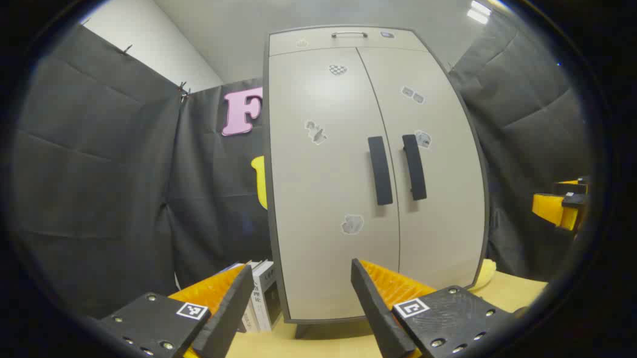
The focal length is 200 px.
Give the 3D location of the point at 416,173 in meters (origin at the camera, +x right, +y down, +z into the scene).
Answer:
(0.211, -0.011, 0.379)

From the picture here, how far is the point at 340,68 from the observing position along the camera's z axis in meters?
0.47

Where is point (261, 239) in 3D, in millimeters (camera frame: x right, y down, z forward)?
(-288, 359, 924)

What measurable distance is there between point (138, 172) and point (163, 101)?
543 millimetres

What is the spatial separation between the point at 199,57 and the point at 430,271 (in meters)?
2.78

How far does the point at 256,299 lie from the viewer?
0.49 m

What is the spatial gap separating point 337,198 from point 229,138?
840 mm

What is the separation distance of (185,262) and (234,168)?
0.72 metres

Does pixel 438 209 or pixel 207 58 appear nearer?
pixel 438 209

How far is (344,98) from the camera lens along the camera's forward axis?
0.45 metres

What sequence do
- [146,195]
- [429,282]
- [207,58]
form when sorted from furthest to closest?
[207,58]
[146,195]
[429,282]

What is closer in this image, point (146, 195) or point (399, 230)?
point (399, 230)

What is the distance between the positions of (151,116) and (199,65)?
1.43m

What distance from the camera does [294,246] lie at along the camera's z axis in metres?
0.42

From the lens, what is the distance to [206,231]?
89.4 cm

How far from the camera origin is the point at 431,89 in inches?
17.64

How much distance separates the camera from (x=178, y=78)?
47.55 inches

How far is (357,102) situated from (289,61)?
0.26m

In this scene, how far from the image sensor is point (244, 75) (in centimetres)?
220.3

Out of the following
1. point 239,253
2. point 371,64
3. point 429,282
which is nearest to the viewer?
point 429,282

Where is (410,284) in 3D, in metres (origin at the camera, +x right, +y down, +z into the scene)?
(0.061, 0.077, 0.098)

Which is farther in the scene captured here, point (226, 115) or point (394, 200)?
point (226, 115)

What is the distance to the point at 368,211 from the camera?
1.359 feet
